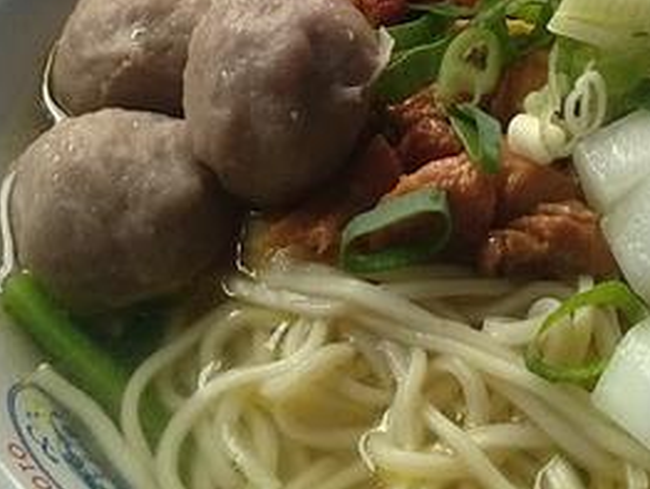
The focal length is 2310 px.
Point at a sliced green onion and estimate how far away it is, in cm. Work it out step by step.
Location: (73, 351)
Opposite edges: (3, 281), (160, 435)
Size in the image = sqrt((160 - 3)^2 + (435 - 281)^2) = 220 px
Physical size ≈ 3.8 cm
Depth = focal length * physical size / size in the image = 2310 * 3.8 / 220 = 39.9 cm
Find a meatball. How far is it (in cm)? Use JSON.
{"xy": [279, 85], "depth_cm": 40.6}
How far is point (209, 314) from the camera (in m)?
0.422
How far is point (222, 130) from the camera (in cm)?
40.8
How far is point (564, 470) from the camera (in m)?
0.411
